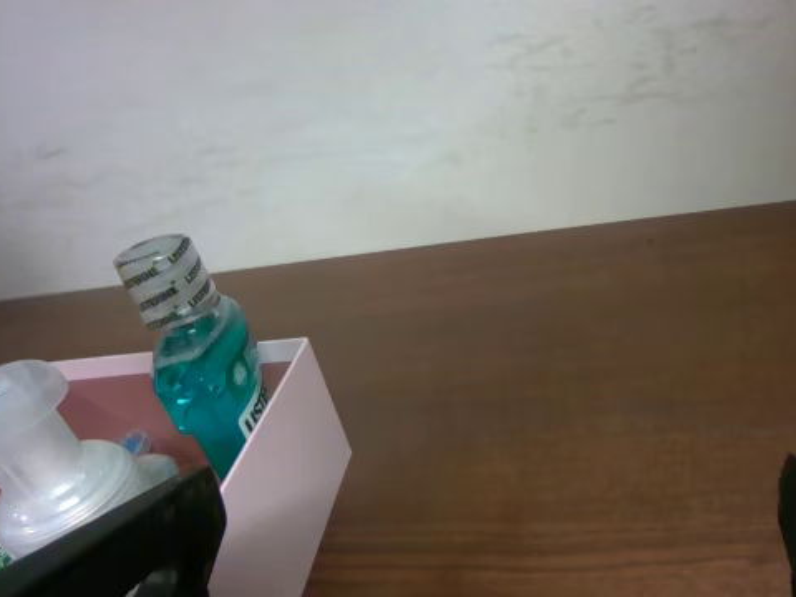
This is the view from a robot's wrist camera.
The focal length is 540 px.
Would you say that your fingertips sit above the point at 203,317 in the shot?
No.
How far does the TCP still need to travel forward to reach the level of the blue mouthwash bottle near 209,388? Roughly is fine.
Projected onto the approach axis, the distance from the fingertips to the blue mouthwash bottle near 209,388 comes to 5 inches.
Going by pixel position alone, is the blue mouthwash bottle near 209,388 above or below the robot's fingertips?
The blue mouthwash bottle near 209,388 appears above the robot's fingertips in the photo.
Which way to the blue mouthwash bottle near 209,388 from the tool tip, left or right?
Aligning the TCP with the blue mouthwash bottle near 209,388 requires a shift to the left.
